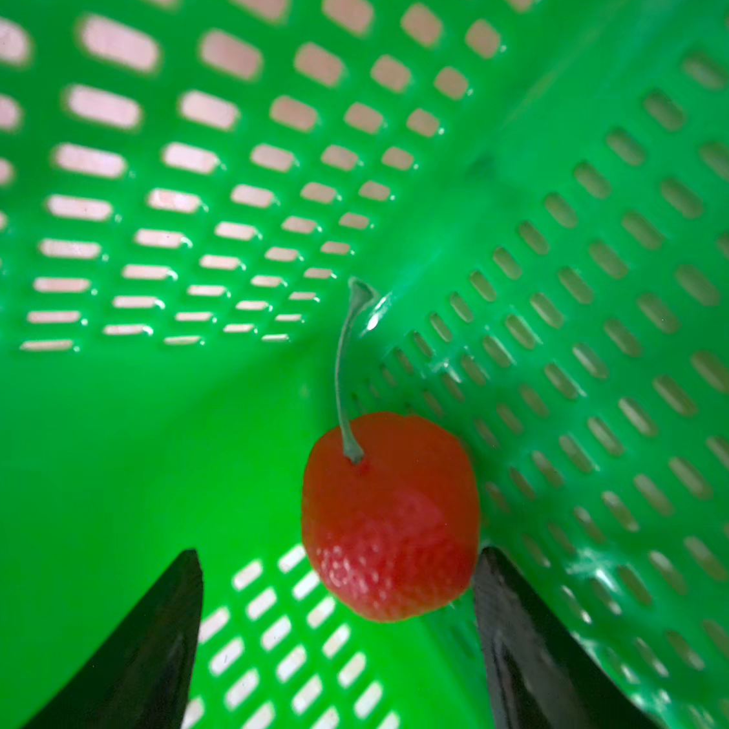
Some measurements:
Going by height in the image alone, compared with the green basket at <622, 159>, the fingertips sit lower.
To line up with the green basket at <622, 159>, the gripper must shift right.
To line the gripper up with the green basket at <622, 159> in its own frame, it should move 52 mm to the right and 79 mm up.
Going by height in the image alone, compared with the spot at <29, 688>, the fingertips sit higher.
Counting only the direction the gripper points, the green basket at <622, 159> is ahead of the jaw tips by 20 mm.
